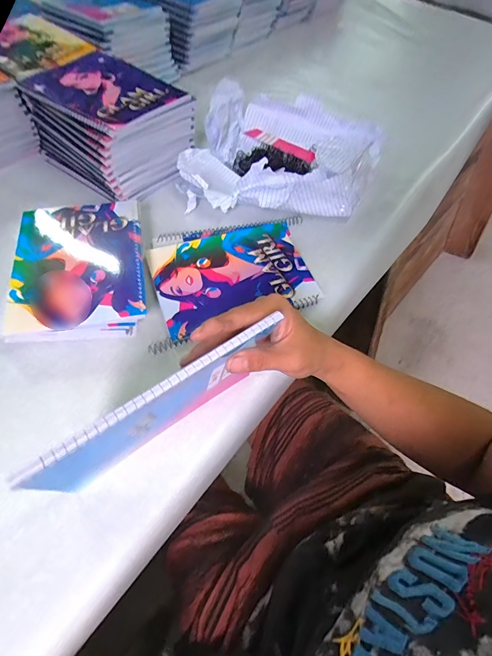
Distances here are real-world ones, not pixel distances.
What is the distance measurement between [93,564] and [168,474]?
0.288 feet

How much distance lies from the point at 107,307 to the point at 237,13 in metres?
0.81

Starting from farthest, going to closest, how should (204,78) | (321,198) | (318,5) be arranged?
1. (318,5)
2. (204,78)
3. (321,198)

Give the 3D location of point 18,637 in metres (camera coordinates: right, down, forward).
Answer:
(-0.169, 0.229, 0.261)

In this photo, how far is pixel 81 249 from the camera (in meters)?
0.43

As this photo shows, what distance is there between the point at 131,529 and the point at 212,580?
15.5cm

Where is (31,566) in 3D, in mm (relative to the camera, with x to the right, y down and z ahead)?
(-172, 192, 282)

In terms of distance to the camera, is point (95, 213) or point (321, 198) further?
point (321, 198)

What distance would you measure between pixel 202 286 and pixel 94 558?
29.6cm

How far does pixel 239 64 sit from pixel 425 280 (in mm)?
1083

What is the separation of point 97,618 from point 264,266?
38.8 cm

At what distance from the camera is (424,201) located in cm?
86.2

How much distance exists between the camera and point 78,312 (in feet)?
1.26

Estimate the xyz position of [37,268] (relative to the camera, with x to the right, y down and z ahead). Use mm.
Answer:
(-240, -68, 404)

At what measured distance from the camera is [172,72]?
760mm

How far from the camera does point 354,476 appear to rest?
430mm

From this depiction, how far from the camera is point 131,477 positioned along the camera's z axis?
0.33 metres

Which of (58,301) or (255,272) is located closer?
(58,301)

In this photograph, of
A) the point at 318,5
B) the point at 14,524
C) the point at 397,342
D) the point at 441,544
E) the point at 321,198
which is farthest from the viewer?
the point at 397,342

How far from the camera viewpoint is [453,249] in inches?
60.67

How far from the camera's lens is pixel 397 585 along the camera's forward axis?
239 mm

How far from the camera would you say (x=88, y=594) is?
0.28m

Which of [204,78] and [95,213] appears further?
[204,78]
